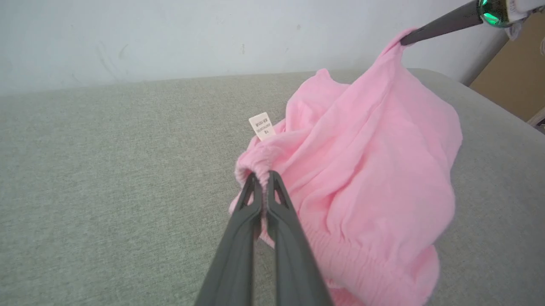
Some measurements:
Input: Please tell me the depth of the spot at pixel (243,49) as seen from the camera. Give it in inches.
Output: It's 18.2 inches away.
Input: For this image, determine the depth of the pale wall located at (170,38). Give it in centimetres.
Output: Roughly 39.3 centimetres from the viewpoint.
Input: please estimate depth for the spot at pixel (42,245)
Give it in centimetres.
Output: 12.7 centimetres.
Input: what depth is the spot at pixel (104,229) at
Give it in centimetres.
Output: The depth is 13.9 centimetres.
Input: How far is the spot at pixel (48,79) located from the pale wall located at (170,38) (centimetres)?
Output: Approximately 23.1 centimetres.
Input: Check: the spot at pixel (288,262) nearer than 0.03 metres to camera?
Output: no
